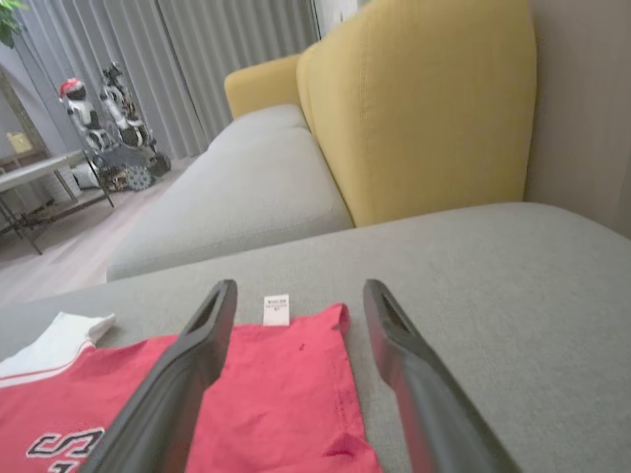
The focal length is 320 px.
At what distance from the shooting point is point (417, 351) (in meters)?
0.081

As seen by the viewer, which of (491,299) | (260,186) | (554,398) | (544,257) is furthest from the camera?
(260,186)

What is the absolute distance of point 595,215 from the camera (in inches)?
19.78

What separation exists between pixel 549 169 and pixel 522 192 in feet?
0.211

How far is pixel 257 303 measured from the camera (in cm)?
36.6

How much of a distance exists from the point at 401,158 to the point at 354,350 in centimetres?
38.6

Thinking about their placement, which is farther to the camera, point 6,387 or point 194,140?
point 194,140

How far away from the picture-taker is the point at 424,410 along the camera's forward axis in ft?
0.220

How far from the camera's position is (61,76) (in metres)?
3.216

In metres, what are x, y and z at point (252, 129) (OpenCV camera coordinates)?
(-0.338, -0.573, 1.776)

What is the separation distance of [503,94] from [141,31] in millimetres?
3699

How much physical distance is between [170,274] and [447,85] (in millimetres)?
517

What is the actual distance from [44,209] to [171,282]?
10.117ft

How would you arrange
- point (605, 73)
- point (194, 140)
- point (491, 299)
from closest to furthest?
point (491, 299), point (605, 73), point (194, 140)

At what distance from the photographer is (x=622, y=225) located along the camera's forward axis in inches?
18.55

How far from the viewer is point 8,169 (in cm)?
238.6

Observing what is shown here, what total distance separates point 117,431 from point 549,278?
38.0 centimetres

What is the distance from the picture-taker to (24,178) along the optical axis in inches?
71.94

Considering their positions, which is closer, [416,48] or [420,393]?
[420,393]

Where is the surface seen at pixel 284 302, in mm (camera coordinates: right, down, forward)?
(-34, 73, 354)

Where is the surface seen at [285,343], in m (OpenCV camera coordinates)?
(-0.028, 0.101, 0.298)

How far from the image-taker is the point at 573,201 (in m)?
0.537

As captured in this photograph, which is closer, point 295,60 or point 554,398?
point 554,398
